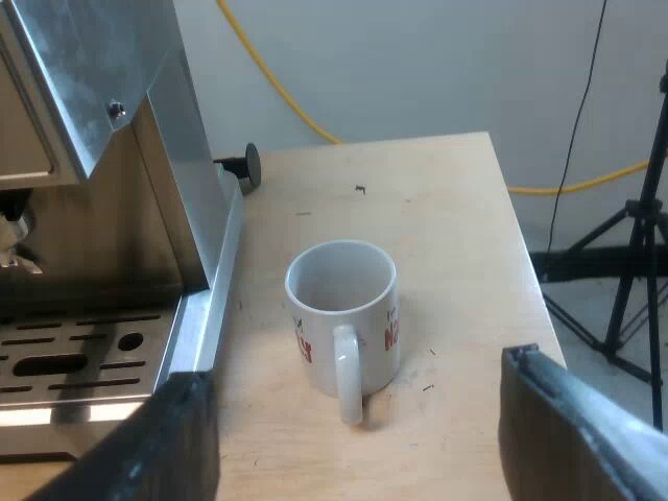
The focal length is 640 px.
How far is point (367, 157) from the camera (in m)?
0.764
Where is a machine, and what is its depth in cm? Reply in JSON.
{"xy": [115, 158], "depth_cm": 45.2}
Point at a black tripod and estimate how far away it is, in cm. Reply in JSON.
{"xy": [637, 262], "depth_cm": 127.3}
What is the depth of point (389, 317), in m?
0.458
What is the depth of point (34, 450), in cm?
45.3
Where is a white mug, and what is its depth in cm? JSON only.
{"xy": [343, 313], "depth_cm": 43.0}
